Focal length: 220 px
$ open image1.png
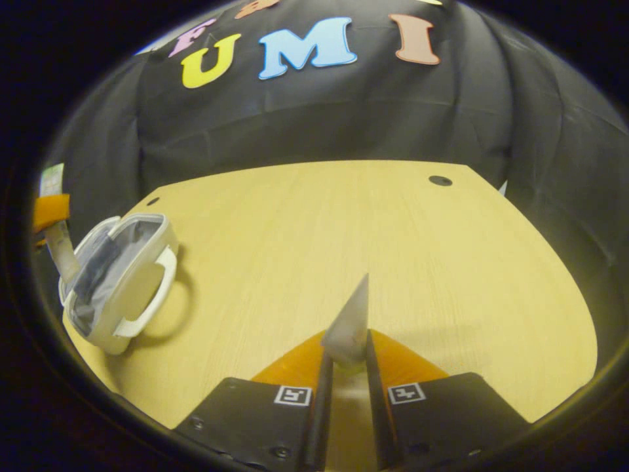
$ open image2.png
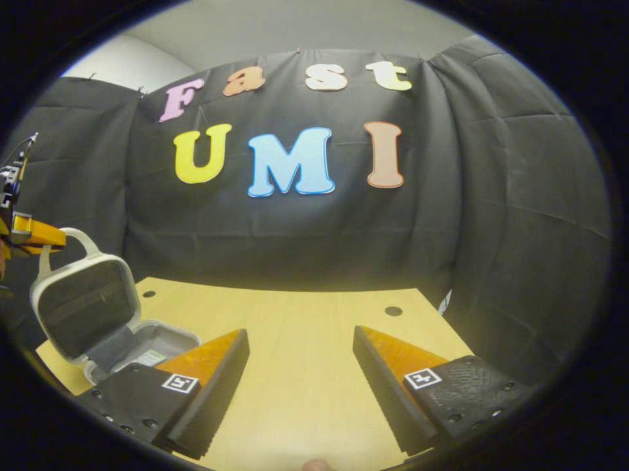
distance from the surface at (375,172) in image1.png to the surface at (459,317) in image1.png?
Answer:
About 16.4 in.
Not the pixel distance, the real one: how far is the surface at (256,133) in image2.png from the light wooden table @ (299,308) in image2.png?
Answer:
About 31.6 in.
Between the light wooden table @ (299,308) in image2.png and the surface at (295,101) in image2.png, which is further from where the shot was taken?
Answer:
The surface at (295,101) in image2.png.
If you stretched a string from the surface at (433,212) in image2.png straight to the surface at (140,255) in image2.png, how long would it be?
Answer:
About 59.4 in.
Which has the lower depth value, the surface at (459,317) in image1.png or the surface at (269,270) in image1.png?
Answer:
The surface at (459,317) in image1.png.
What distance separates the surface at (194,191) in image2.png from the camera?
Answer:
About 32.7 in.
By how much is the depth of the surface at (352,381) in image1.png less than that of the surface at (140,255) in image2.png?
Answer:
29.4 in.
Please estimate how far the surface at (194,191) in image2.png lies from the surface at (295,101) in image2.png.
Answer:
About 25.7 in.
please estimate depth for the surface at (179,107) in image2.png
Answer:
About 30.4 in.
